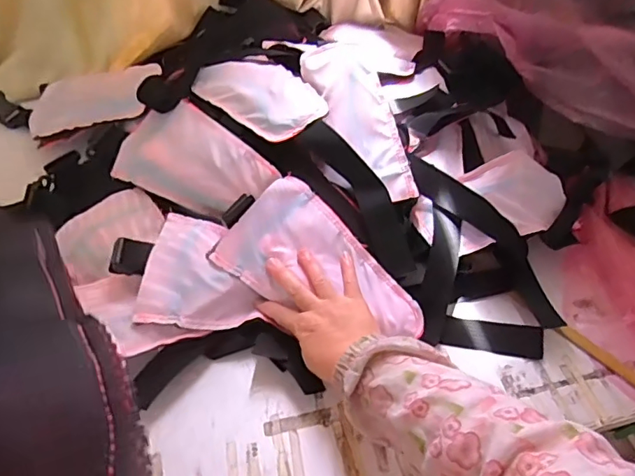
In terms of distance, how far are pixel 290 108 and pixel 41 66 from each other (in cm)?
56.7

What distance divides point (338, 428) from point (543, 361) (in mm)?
252

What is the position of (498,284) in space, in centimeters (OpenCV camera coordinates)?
(22.9, 5.9, 62.2)

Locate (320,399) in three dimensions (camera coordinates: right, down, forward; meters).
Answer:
(0.004, 0.174, 0.550)

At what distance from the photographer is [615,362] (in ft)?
1.87

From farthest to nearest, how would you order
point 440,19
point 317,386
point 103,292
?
point 440,19, point 103,292, point 317,386

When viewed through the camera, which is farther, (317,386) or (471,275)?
(471,275)

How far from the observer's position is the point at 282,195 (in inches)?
23.75

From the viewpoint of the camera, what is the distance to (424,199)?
0.63 meters

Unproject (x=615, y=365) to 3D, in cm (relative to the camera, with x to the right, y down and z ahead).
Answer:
(34.9, 14.9, 56.8)

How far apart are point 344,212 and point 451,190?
137 mm

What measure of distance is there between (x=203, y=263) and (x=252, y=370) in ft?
0.43

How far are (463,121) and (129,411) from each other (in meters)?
0.73

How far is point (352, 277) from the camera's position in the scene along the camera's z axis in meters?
0.56

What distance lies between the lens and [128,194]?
69.7cm

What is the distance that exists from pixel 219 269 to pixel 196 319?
0.196ft

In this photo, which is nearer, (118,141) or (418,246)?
(418,246)

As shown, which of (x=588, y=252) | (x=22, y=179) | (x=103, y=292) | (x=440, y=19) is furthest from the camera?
(x=440, y=19)

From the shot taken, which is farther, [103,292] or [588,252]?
[588,252]

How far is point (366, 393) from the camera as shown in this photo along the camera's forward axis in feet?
1.44

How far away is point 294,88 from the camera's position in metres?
0.66

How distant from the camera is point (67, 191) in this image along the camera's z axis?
0.71 metres

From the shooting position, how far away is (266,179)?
0.62m
